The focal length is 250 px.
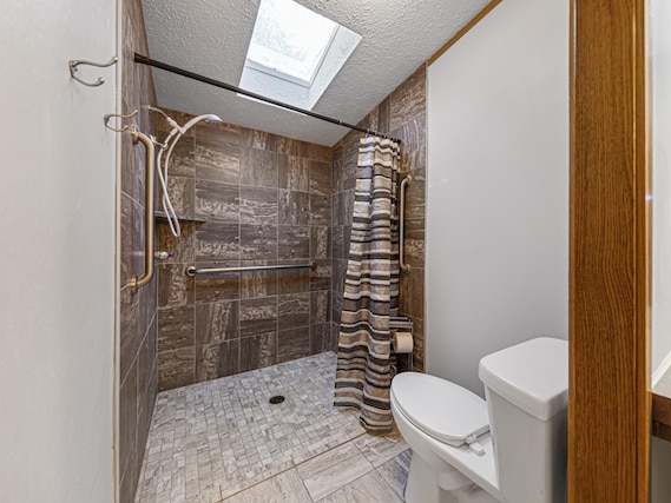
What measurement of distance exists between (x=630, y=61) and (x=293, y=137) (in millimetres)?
2380

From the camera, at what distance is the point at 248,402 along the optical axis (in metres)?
1.82

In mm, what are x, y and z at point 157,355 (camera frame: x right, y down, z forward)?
(-1354, 792, 1922)

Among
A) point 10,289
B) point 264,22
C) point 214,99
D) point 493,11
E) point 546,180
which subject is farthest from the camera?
point 214,99

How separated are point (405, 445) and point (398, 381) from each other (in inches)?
19.3

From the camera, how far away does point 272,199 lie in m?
2.36

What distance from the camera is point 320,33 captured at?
157cm

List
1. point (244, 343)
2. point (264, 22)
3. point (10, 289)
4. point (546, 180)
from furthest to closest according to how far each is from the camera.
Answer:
1. point (244, 343)
2. point (264, 22)
3. point (546, 180)
4. point (10, 289)

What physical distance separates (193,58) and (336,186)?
1452 mm

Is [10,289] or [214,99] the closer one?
[10,289]

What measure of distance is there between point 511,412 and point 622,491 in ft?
0.88

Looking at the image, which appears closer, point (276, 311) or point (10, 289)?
point (10, 289)

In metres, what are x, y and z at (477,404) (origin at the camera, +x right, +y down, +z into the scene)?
(0.62, 0.67, 1.09)

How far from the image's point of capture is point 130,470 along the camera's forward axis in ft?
3.42

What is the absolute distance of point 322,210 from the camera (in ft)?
8.58

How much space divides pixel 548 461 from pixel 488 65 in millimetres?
1562

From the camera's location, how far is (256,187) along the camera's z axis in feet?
7.47

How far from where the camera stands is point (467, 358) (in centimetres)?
132

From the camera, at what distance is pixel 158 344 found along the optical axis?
195 centimetres

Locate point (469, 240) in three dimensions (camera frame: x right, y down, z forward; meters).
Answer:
(0.71, -0.06, 1.32)

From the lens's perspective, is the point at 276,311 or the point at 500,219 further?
the point at 276,311

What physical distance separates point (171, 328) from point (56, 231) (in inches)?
70.4

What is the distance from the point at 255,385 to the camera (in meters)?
2.03
